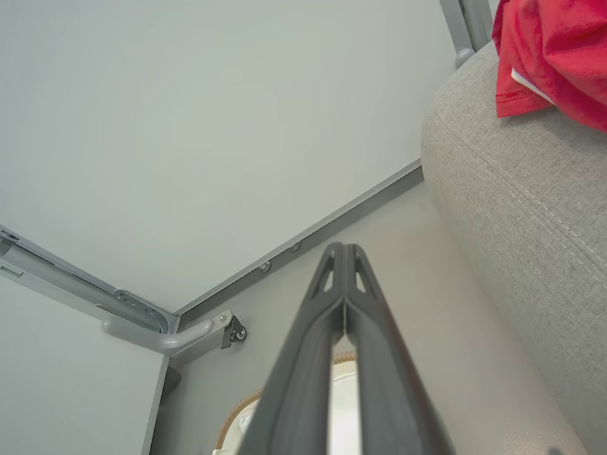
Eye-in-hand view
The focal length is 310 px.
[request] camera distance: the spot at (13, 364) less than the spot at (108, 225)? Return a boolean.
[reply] true
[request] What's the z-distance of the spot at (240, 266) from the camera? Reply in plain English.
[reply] Estimated at 32.6 inches.
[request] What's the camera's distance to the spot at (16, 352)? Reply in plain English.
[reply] Around 22.2 inches.
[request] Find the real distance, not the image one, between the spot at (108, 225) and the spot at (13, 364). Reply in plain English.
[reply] Somewhere around 11.7 inches.
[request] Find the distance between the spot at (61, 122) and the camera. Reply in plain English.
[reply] Its depth is about 22.3 inches.
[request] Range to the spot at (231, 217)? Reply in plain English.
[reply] I'd estimate 28.8 inches.
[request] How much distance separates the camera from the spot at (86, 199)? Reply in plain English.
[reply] Roughly 26.2 inches from the viewpoint.
